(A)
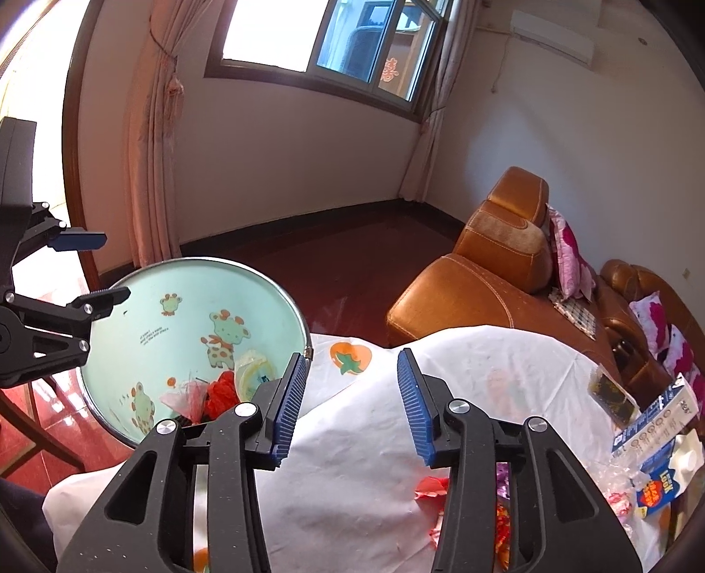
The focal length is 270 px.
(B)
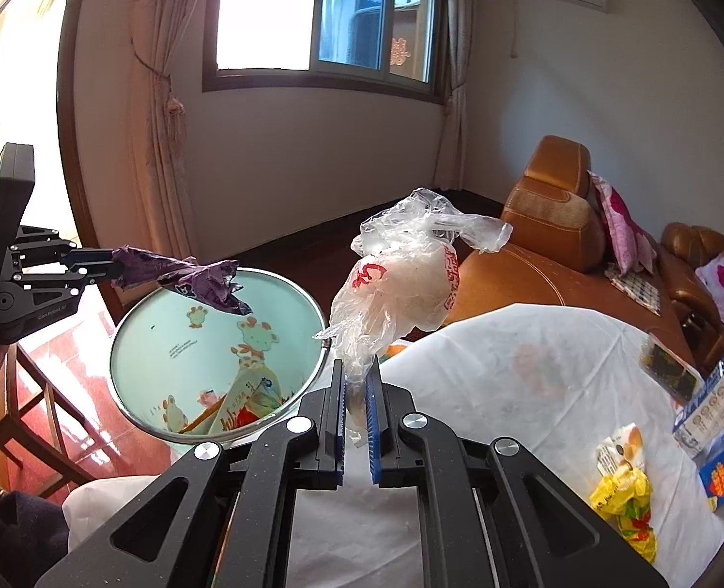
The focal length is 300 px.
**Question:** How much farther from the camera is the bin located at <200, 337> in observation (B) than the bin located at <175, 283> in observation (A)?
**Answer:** 7.9cm.

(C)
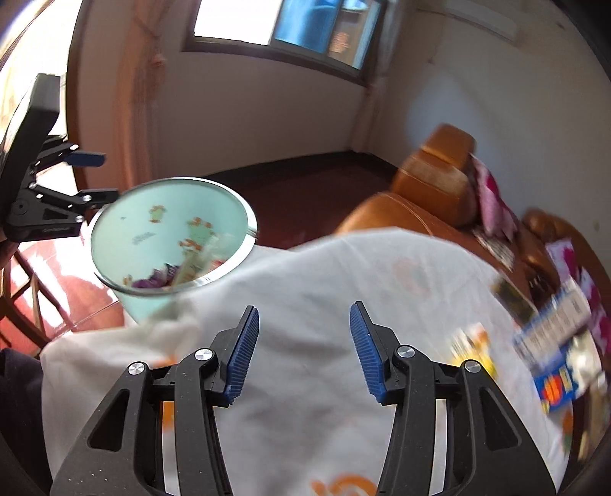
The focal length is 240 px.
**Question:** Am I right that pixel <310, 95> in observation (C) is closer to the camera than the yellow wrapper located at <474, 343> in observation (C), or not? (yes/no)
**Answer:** No.

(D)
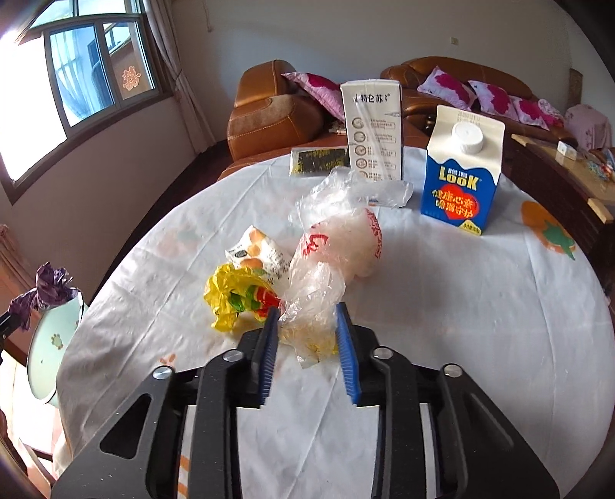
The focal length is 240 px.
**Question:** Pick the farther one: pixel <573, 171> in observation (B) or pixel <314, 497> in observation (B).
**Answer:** Pixel <573, 171> in observation (B).

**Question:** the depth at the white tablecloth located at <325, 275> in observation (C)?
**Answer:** 22.5cm.

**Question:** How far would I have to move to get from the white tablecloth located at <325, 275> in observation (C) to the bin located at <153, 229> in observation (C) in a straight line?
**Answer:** 30.3cm.

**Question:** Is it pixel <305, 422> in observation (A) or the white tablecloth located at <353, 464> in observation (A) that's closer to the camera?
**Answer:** The white tablecloth located at <353, 464> in observation (A).

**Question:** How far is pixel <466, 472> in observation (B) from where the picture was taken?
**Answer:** 5.8cm.

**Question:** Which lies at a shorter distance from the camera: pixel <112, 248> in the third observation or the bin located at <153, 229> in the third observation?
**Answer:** Pixel <112, 248> in the third observation.

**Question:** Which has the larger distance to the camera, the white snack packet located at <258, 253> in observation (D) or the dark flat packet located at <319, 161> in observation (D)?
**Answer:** The dark flat packet.

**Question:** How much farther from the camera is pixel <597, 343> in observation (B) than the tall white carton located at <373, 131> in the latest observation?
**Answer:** 6.5cm.

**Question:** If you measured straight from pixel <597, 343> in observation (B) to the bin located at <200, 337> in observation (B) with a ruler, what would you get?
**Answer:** 49.2cm.

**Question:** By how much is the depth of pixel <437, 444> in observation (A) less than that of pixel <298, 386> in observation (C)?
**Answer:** 7.9cm.

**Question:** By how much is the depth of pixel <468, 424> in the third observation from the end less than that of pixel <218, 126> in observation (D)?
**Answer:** 209.6cm.

